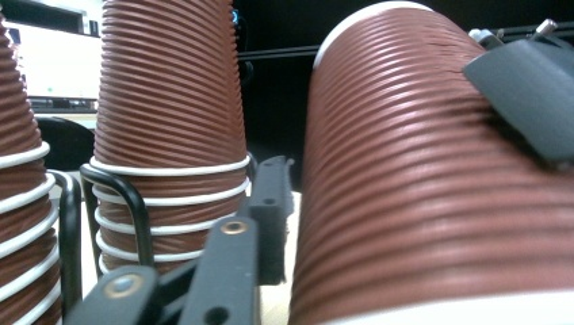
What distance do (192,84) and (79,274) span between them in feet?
0.306

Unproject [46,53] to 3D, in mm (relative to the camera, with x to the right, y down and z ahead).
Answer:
(-1011, -460, 1225)

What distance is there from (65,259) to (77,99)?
155.0 cm

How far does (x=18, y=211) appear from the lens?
10.1 cm

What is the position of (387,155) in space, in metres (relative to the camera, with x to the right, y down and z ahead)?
(0.024, -0.002, 0.071)

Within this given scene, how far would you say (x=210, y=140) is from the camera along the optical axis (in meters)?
0.150

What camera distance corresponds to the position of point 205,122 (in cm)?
14.8

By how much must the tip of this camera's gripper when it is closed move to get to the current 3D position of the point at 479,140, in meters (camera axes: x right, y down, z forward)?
(0.034, -0.013, -0.048)

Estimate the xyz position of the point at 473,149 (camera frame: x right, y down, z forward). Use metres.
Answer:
(0.041, -0.003, 0.065)

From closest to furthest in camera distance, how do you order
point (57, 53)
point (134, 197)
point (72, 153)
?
point (134, 197) → point (72, 153) → point (57, 53)

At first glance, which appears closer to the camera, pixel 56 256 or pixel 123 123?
pixel 56 256

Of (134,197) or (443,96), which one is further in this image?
(134,197)

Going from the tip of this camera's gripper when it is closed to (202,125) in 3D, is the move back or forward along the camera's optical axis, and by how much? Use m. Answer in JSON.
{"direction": "forward", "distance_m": 0.033}

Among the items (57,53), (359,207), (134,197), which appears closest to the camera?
(359,207)

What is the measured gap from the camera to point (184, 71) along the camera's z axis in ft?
0.466

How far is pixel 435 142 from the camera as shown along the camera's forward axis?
6.8cm

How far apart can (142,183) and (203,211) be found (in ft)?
0.105

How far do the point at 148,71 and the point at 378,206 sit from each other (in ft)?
0.402

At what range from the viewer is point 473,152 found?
0.065 m

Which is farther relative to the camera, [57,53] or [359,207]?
[57,53]

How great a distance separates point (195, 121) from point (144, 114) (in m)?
0.023

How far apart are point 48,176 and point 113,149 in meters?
0.027

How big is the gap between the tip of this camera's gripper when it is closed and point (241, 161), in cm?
6.7

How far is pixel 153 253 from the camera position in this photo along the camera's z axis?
0.138 meters

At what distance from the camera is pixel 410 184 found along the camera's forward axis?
0.210 ft

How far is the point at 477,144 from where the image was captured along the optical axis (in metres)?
0.066

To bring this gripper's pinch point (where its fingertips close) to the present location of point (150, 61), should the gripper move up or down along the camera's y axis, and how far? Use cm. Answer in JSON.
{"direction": "up", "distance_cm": 5.5}
